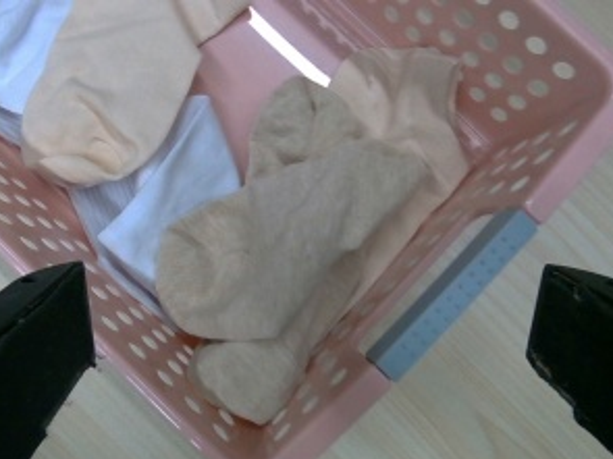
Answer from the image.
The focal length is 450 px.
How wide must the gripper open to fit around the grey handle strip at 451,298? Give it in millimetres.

The width across the grey handle strip at 451,298 works out to 14 millimetres.

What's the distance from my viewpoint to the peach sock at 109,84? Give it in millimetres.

The peach sock at 109,84 lies at roughly 227 millimetres from the camera.

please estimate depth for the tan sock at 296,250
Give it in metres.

Seen from the camera, the tan sock at 296,250 lies at a depth of 0.206 metres.

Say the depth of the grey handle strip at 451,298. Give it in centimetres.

The distance from the camera to the grey handle strip at 451,298 is 16.4 centimetres.

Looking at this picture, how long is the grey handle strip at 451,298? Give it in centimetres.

Physically, the grey handle strip at 451,298 is about 7.8 centimetres in length.

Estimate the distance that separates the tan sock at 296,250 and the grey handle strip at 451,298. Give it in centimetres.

The Euclidean distance from the tan sock at 296,250 to the grey handle strip at 451,298 measures 7.0 centimetres.

